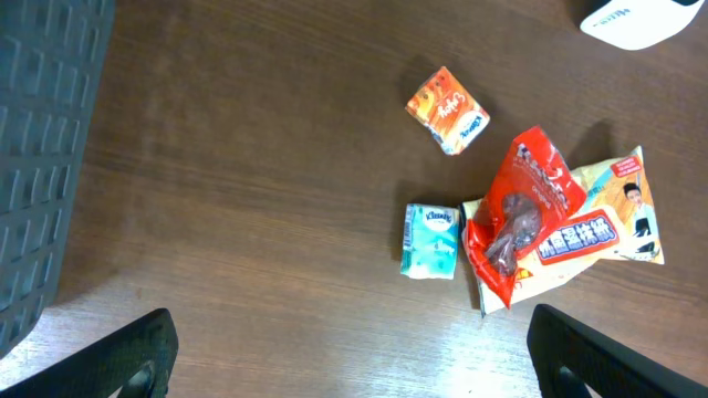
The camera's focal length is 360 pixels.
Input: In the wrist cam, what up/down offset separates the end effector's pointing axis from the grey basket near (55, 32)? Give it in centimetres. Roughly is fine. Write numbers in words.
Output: seven centimetres up
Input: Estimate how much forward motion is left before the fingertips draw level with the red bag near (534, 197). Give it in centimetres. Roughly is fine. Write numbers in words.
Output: twenty-five centimetres
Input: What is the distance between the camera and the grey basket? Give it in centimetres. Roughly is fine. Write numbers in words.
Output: twenty-four centimetres
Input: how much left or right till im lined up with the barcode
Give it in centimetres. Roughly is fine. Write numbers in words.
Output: six centimetres right
